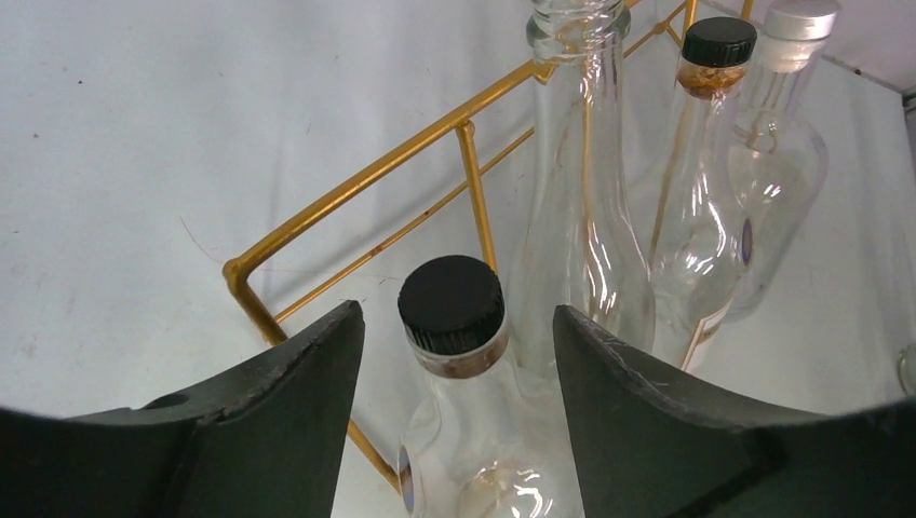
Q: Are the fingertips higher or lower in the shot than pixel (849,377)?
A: higher
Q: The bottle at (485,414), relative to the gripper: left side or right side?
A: right
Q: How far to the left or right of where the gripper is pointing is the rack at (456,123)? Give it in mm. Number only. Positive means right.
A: +1
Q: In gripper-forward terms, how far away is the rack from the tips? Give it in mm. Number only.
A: 48
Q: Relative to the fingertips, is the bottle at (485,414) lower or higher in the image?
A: lower
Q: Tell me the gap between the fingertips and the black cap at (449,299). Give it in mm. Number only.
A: 30
